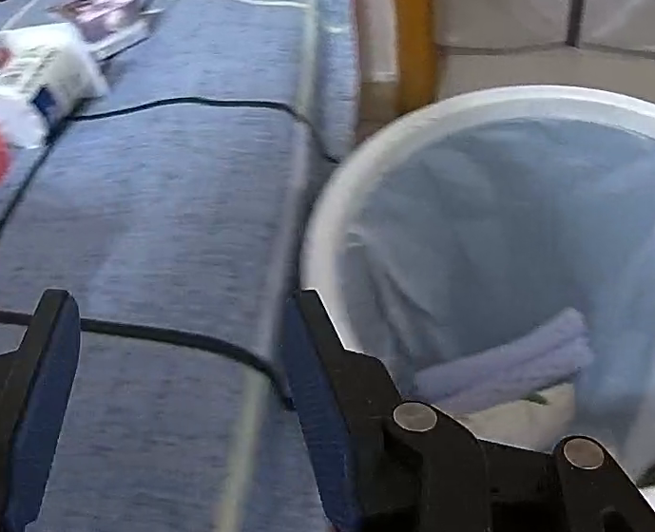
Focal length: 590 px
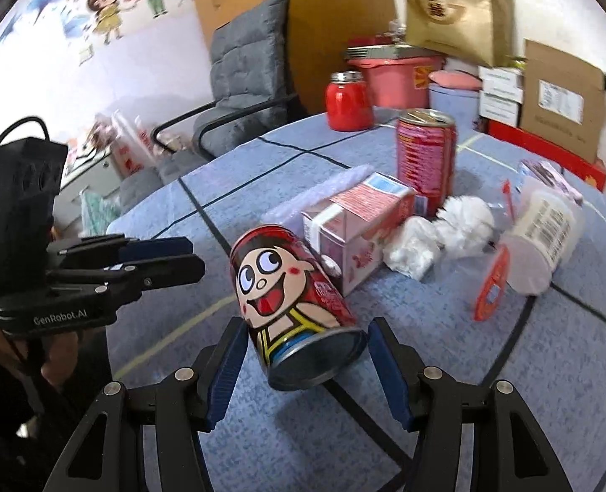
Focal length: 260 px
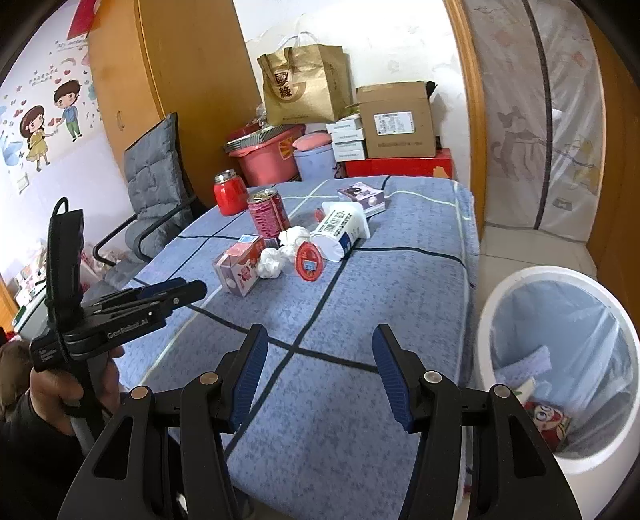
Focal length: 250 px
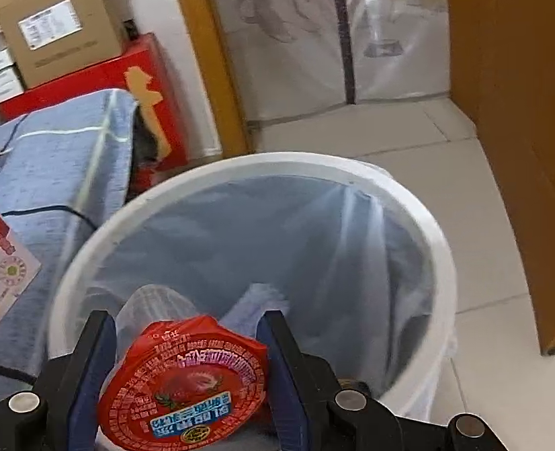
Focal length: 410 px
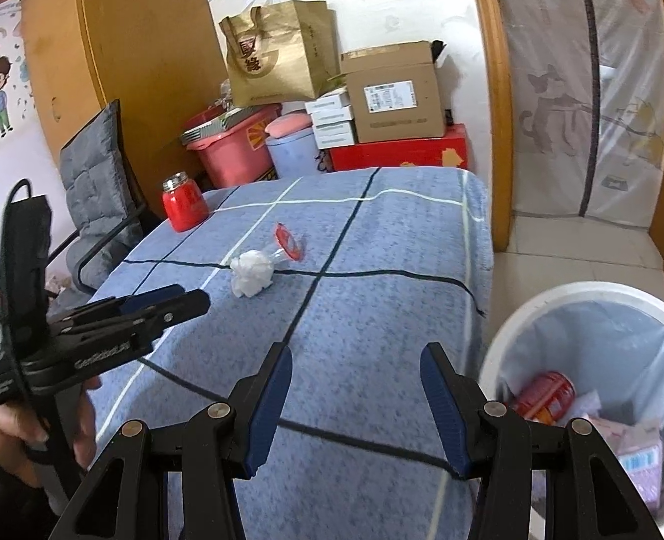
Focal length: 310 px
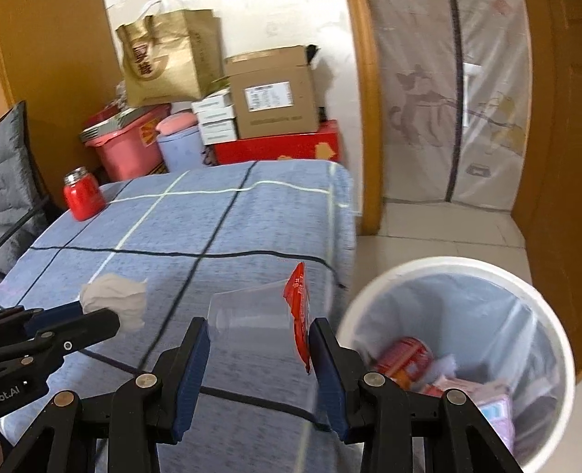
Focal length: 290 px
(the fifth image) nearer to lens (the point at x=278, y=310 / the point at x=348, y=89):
point at x=278, y=310
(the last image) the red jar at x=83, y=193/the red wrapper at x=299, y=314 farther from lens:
red jar
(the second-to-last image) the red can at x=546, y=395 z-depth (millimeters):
211
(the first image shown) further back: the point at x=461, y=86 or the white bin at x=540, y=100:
point at x=461, y=86
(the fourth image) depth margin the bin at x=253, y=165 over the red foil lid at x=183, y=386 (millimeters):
227
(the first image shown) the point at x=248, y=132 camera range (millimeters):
308
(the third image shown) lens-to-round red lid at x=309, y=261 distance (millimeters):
300
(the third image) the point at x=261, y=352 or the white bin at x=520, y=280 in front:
point at x=261, y=352
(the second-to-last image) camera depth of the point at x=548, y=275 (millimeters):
886
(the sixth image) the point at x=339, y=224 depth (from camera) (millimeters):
394
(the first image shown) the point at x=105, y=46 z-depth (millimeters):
385
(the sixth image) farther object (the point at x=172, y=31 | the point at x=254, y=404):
point at x=172, y=31
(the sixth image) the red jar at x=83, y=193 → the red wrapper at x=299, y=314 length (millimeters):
572
